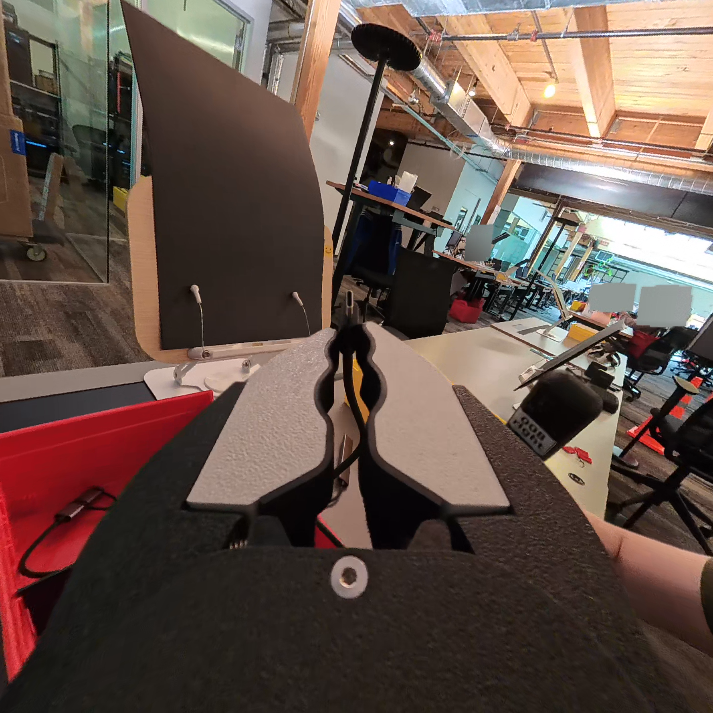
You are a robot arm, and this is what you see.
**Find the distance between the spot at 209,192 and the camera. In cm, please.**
That's 44.0 cm.

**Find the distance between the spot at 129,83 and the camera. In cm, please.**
That's 327.6 cm.

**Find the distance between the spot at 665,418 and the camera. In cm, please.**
That's 185.6 cm.

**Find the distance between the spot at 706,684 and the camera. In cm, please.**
That's 120.2 cm.

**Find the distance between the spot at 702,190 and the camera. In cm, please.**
That's 431.4 cm.

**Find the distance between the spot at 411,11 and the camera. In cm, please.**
That's 258.9 cm.

